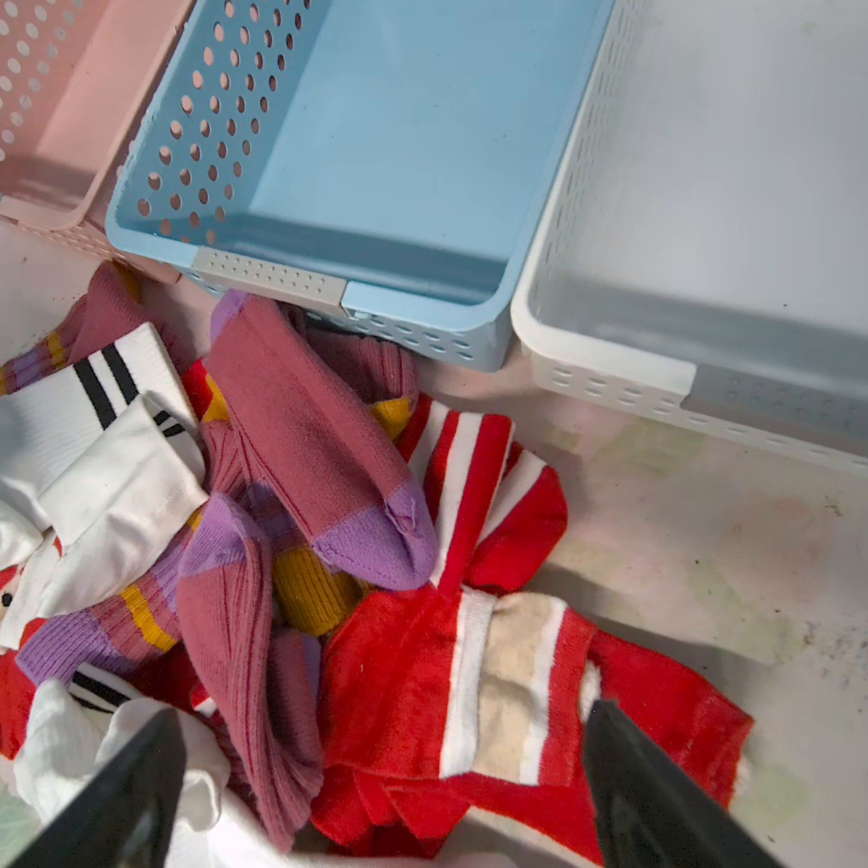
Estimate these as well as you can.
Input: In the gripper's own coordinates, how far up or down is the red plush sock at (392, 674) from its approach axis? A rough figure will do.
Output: down by 4 inches
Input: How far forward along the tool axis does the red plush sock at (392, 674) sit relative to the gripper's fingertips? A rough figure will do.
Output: about 4 inches
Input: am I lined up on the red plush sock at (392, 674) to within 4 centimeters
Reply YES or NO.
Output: NO
